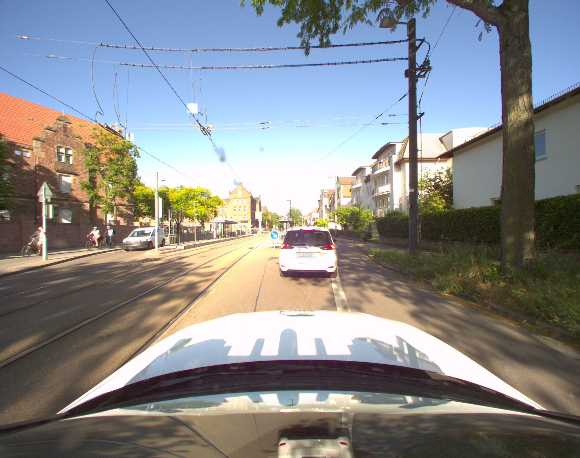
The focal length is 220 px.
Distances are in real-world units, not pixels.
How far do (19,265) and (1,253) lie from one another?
7369 millimetres

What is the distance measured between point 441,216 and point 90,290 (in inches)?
571

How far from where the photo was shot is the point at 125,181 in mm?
31132

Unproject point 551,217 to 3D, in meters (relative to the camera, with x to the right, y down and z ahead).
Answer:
(7.78, -0.29, 6.56)

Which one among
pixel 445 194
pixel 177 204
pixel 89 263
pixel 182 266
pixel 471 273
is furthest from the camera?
pixel 177 204

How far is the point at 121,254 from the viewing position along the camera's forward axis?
14790 millimetres

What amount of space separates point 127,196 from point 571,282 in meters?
41.5

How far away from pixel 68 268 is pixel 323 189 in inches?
2541

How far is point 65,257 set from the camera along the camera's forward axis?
1274cm

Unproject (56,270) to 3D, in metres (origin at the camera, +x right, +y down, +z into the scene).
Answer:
(-9.91, 1.74, 9.04)

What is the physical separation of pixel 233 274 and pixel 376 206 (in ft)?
87.1

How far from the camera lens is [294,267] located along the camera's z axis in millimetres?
6292

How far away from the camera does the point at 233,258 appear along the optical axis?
1140 centimetres

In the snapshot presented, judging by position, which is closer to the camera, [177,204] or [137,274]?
[137,274]

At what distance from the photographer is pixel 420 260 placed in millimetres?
7282

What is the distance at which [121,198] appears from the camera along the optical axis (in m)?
32.5

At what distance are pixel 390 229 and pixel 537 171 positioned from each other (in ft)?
26.8

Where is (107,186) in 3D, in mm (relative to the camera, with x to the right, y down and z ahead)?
(-25617, -5589, 29841)

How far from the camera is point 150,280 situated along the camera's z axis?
22.1 ft

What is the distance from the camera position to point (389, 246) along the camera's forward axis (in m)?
16.0

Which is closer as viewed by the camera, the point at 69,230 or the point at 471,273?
the point at 471,273

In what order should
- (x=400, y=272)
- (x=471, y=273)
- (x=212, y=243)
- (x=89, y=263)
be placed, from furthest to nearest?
(x=212, y=243)
(x=89, y=263)
(x=400, y=272)
(x=471, y=273)
